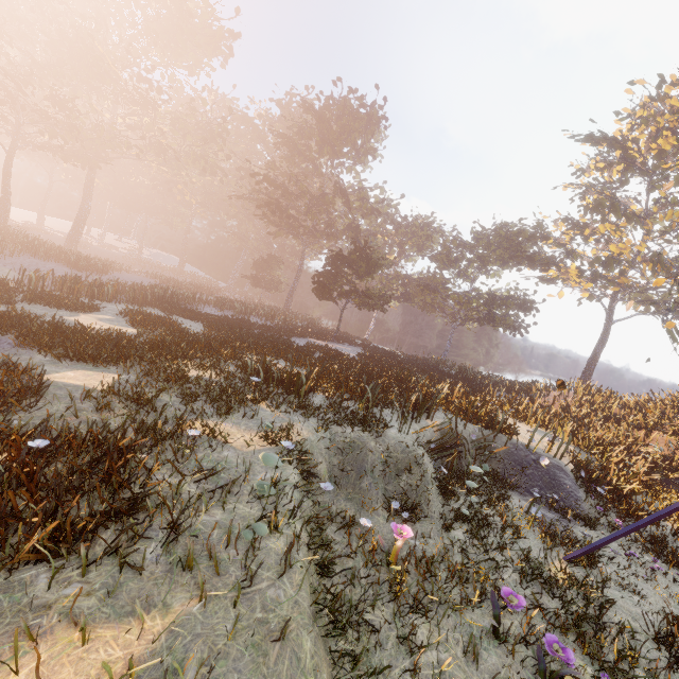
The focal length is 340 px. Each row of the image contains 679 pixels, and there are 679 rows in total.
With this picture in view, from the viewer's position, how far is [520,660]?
15.5 feet

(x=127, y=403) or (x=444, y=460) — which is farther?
(x=444, y=460)

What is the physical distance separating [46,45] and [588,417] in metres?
48.4

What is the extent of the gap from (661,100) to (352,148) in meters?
28.6

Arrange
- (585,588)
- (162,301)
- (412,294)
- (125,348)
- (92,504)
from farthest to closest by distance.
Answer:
(412,294)
(162,301)
(125,348)
(585,588)
(92,504)

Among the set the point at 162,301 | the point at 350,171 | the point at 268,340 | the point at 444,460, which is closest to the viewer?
the point at 444,460

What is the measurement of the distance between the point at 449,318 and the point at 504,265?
11131 millimetres

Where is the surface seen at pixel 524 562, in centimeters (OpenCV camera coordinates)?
(382, 461, 701)

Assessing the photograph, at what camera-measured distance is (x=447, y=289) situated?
38.9 metres

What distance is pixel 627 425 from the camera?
60.2 ft

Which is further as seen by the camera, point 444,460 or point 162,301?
point 162,301

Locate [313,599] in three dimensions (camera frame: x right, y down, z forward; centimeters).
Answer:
(-29, 295, 384)

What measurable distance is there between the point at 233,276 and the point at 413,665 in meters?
64.8

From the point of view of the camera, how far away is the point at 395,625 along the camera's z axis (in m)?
4.71

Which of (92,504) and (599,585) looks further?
(599,585)

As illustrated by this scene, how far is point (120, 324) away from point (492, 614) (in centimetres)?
1479

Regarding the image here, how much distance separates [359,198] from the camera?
3647 centimetres

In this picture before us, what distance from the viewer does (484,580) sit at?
608 cm

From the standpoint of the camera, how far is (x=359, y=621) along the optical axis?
4.66 m

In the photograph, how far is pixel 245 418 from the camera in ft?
25.3

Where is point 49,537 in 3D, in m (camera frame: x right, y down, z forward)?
(-2.66, 1.81, 3.11)

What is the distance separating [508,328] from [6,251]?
4869cm

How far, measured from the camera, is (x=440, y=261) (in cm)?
4144
